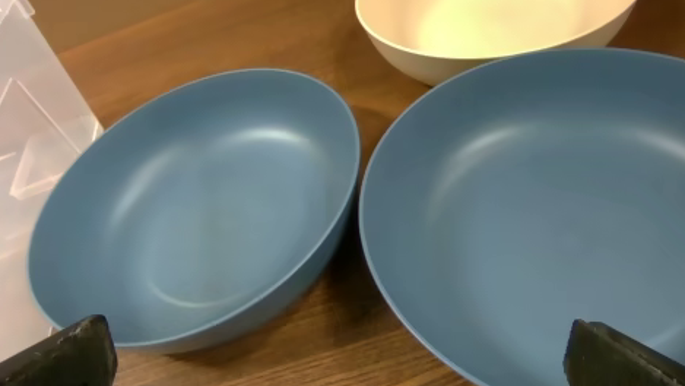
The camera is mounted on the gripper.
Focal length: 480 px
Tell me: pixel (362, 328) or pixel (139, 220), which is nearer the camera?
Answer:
pixel (362, 328)
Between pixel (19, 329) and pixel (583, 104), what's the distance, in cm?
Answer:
35.1
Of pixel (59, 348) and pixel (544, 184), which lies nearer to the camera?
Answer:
pixel (59, 348)
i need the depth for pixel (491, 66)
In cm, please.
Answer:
26.9
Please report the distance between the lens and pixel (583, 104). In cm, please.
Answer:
26.9
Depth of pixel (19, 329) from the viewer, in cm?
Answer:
27.9
